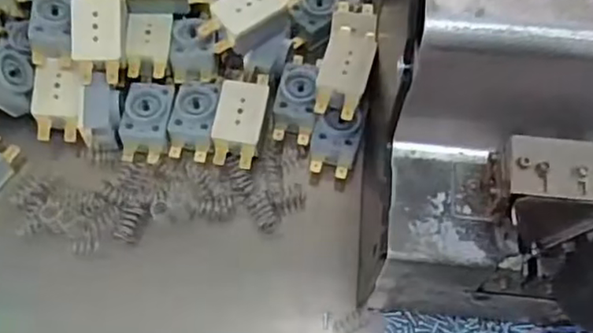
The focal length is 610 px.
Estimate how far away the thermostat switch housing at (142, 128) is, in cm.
34.8
